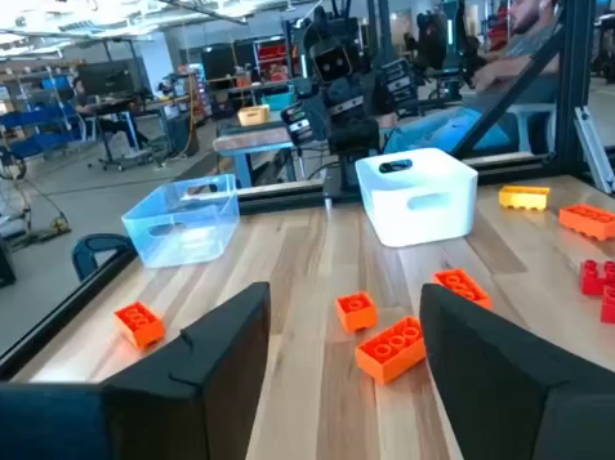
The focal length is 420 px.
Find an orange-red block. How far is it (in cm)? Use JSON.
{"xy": [393, 351], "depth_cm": 34.1}
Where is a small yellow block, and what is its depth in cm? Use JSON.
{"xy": [516, 196], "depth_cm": 61.8}
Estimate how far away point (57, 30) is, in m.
4.171
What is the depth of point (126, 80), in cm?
440.0
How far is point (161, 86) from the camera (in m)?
4.419
